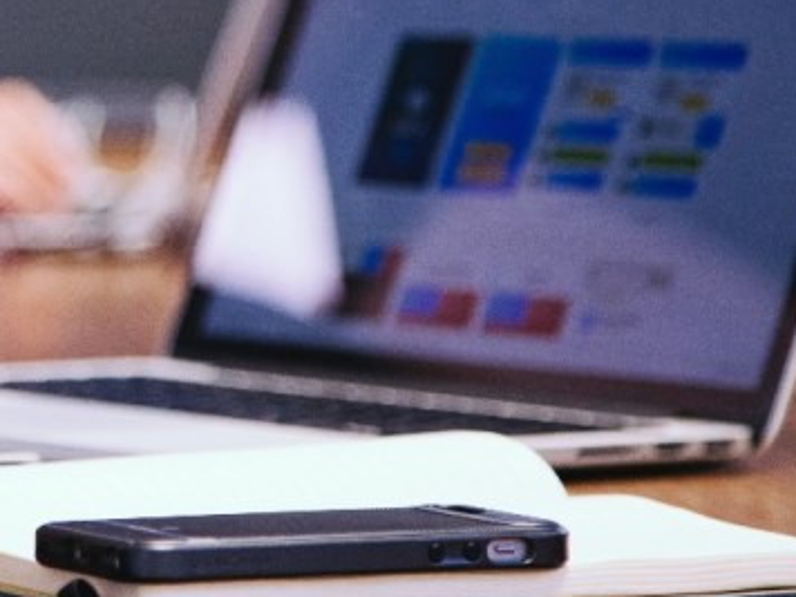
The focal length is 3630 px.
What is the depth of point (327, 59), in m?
1.176
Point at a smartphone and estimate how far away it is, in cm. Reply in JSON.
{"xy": [302, 542], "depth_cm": 79.7}
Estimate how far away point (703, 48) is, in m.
1.061
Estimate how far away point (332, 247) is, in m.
1.140
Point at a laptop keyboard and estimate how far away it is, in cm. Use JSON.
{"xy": [291, 405], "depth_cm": 104.9}
